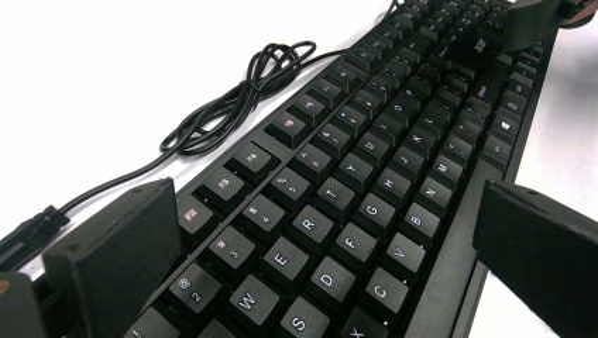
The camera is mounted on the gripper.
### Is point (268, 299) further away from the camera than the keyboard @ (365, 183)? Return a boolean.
False

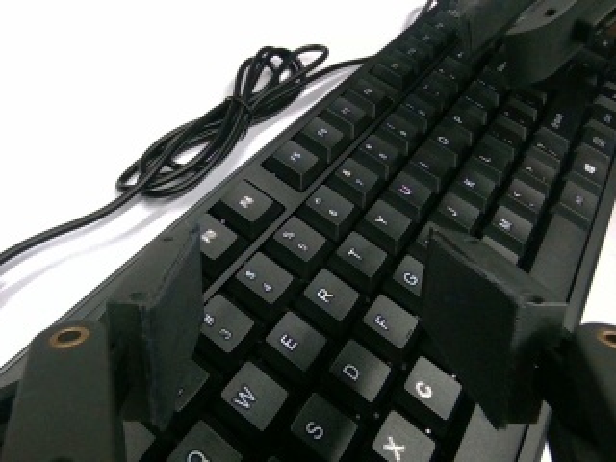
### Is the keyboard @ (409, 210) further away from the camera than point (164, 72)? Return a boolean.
False

